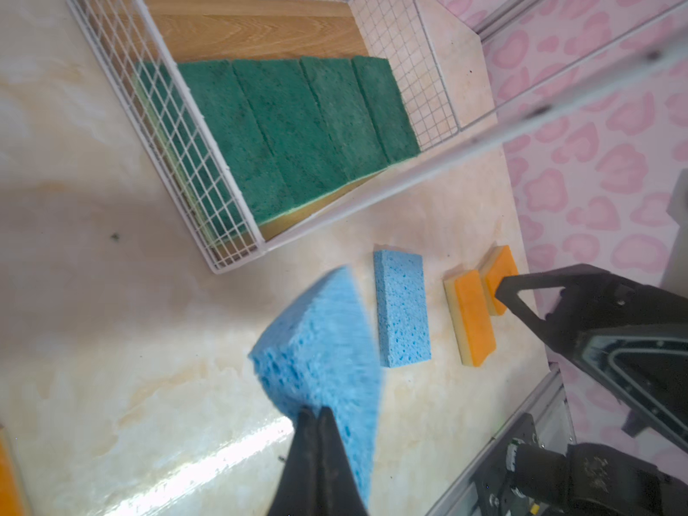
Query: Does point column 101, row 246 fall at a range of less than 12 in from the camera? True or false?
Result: true
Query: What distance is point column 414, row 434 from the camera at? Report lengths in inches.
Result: About 13 in.
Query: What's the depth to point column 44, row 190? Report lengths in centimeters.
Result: 15 cm from the camera.
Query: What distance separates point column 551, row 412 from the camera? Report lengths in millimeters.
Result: It's roughly 619 mm from the lens.
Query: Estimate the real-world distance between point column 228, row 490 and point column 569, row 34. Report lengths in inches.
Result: approx 35 in
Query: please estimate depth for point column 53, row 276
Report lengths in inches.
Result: Approximately 6 in.
